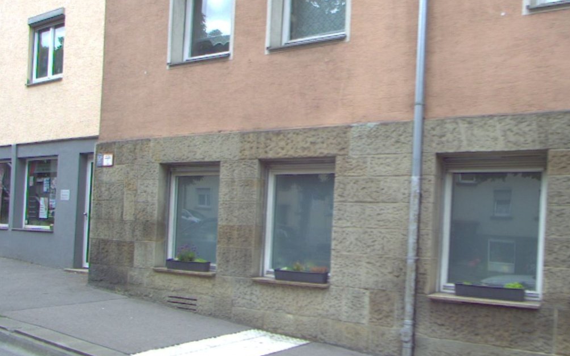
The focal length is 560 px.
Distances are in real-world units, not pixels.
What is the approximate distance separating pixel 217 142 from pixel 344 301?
9.50ft

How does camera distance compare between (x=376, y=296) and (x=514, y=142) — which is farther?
(x=376, y=296)

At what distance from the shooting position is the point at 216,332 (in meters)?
6.97

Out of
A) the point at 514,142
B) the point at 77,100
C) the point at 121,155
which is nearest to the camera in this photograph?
the point at 514,142

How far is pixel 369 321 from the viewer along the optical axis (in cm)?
645

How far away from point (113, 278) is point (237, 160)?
2944 mm

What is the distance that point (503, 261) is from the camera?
6.05 meters

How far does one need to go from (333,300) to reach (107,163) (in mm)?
4641

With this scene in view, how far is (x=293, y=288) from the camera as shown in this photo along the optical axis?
7.11 m

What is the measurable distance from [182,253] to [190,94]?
2256 mm

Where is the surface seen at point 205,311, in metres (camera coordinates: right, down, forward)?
(-1.12, 1.82, 7.89)

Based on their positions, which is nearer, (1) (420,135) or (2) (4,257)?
(1) (420,135)

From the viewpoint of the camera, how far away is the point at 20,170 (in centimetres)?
1300

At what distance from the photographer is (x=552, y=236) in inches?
213

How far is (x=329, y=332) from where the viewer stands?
674 centimetres

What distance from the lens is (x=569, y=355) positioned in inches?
203

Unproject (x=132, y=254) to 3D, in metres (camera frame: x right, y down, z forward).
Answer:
(-2.35, 1.15, 8.90)

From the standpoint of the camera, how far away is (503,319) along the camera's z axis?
5587mm

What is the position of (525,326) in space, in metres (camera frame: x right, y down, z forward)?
(2.46, 1.45, 5.43)

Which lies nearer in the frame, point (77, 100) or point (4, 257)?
point (77, 100)

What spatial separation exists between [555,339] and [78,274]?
8.75 m

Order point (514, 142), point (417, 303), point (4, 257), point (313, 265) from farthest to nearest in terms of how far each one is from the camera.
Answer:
point (4, 257) → point (313, 265) → point (417, 303) → point (514, 142)

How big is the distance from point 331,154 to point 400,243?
4.60ft
